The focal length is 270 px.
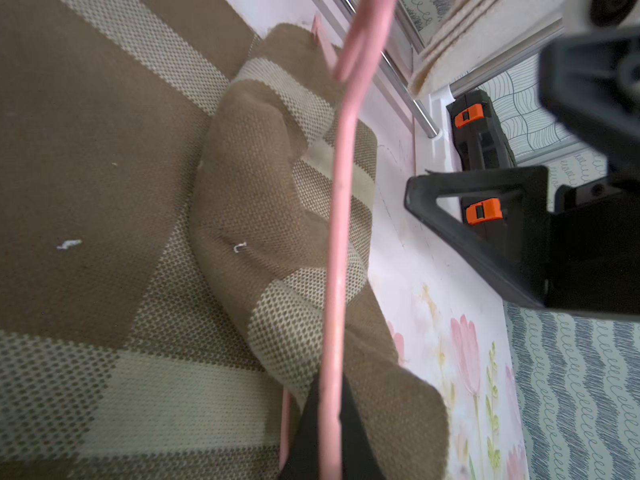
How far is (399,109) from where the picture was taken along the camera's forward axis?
384 millimetres

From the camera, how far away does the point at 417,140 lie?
0.390 meters

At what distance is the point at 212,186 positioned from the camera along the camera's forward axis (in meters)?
0.121

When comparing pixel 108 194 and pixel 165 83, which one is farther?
pixel 165 83

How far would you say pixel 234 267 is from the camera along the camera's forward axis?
0.383 feet

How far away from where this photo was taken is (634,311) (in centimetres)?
9.4

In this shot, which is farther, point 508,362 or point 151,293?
point 508,362

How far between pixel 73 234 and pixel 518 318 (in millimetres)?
775

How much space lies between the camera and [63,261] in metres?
0.098

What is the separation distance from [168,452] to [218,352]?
37 millimetres

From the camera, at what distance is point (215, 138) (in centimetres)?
12.3

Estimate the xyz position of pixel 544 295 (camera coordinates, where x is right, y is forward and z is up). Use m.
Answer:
(0.108, 0.125, -0.025)

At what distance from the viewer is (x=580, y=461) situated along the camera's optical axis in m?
0.469

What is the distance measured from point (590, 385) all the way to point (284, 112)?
2.337ft

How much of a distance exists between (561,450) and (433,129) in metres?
0.602

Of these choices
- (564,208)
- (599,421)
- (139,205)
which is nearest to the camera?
(139,205)

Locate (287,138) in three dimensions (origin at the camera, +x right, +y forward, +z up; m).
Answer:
(-0.016, 0.135, 0.048)

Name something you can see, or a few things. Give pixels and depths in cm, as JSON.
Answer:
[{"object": "brown scarf", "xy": [55, 124], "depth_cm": 10.4}]
